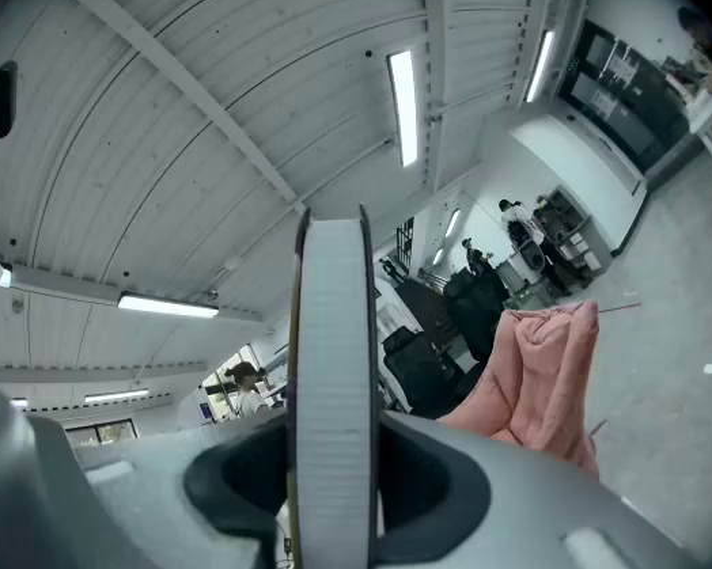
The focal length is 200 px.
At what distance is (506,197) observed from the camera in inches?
143.22

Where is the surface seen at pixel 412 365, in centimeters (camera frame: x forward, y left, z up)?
(189.2, -56.8, -79.4)

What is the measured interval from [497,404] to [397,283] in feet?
17.470

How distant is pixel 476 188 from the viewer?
4264 mm

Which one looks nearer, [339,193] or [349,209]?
[339,193]

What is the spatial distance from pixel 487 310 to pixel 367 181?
236.1 centimetres

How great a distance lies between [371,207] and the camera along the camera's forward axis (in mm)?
3460

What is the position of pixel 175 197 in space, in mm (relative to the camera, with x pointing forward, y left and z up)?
(1414, 1593, 845)

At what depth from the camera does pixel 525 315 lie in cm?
74.1

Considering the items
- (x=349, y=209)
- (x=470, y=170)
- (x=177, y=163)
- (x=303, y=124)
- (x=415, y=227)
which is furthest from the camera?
(x=415, y=227)

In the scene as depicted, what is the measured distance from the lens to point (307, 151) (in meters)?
1.955

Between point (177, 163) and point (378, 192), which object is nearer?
point (177, 163)

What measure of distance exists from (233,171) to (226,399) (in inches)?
245.96

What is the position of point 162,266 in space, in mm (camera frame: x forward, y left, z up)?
(1739, 2142, 267)

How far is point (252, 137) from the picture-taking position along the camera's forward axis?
1504 mm

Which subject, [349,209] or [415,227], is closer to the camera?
[349,209]

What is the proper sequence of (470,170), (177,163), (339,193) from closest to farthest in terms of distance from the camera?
1. (177,163)
2. (339,193)
3. (470,170)

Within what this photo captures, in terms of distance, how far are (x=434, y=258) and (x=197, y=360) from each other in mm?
6735

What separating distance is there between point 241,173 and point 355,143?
1.327 m

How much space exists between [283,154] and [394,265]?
4445 millimetres

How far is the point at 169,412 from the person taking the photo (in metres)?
3.459

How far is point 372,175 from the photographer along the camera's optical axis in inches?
112.52

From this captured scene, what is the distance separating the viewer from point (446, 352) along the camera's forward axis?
156.9 centimetres
